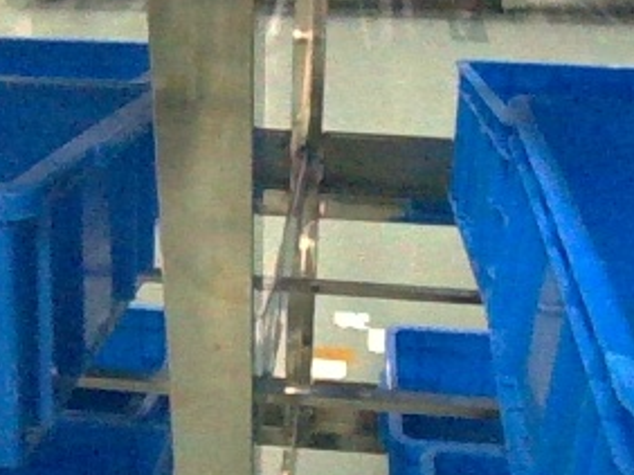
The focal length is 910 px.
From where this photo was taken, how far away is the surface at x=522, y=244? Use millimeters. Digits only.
554

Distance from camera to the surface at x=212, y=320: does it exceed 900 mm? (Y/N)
N

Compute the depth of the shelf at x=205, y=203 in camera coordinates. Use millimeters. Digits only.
351

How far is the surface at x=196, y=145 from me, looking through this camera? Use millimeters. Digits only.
340

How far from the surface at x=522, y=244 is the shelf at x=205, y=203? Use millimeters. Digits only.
262

